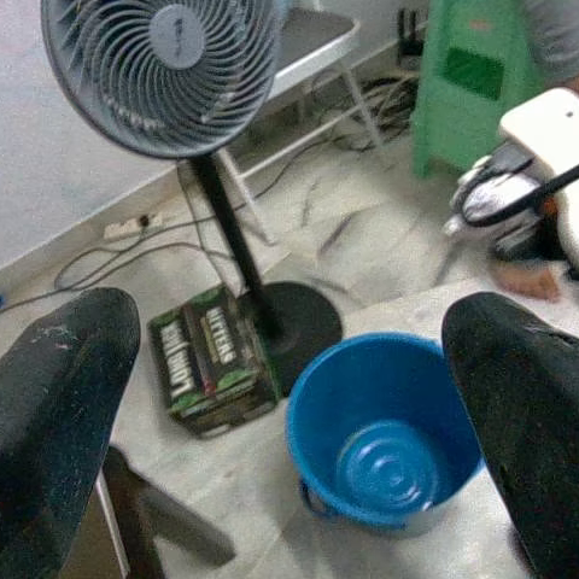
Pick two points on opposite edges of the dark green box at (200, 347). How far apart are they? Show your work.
Actual size ≈ 25.4 cm
Edge pixels: (181, 306), (236, 424)
Apparent size = √((236 - 181)² + (424 - 306)²) = 130 px
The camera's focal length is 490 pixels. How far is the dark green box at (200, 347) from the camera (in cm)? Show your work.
Depth = focal length · actual size / apparent size = 490 · 25.4 / 130 = 95.7 cm
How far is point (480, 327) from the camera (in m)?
0.087
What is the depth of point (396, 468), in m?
0.841
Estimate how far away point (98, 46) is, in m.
0.499
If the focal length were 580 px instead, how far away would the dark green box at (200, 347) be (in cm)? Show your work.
Depth = focal length · actual size / apparent size = 580 · 25.4 / 130 = 113.3 cm
